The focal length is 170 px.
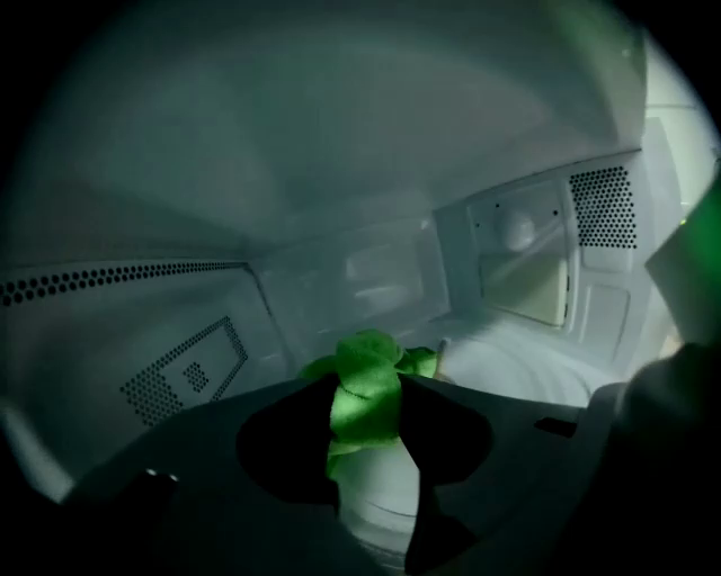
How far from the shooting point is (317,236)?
0.206 m

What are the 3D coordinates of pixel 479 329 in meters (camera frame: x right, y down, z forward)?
(0.154, 0.054, 0.194)

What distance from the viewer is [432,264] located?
0.868ft

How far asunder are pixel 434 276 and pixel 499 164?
0.631ft

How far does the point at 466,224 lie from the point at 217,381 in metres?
0.319

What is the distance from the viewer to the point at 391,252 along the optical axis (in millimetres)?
248

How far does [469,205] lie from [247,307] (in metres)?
0.298

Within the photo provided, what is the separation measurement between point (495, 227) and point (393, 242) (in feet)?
0.445

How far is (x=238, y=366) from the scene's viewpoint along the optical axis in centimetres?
14.2

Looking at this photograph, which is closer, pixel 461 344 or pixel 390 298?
pixel 461 344

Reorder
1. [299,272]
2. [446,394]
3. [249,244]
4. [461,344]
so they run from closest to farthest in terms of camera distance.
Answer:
[446,394] → [249,244] → [461,344] → [299,272]

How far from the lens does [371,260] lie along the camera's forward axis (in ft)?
0.797

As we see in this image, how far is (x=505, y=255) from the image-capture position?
0.155 metres

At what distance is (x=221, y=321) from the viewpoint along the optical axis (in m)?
0.138

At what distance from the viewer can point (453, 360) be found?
0.563 feet

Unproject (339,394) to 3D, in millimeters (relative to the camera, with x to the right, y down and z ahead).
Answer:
(-12, 59, 85)

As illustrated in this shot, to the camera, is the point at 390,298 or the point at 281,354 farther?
the point at 390,298

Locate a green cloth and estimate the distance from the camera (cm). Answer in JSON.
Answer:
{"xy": [365, 388], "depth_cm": 8.1}

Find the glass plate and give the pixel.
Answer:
(513,369)
